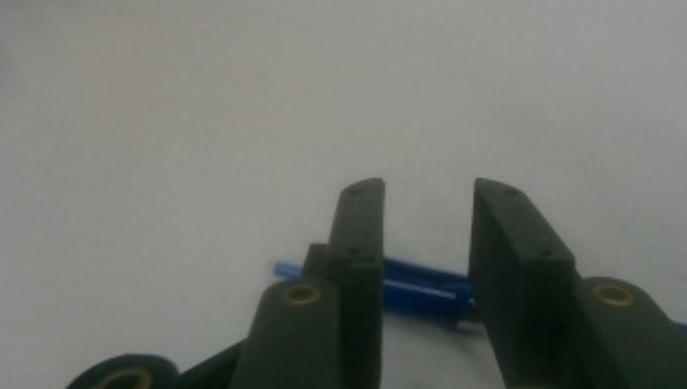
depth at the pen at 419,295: 13.0cm
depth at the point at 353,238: 8.4cm
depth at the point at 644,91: 16.1cm
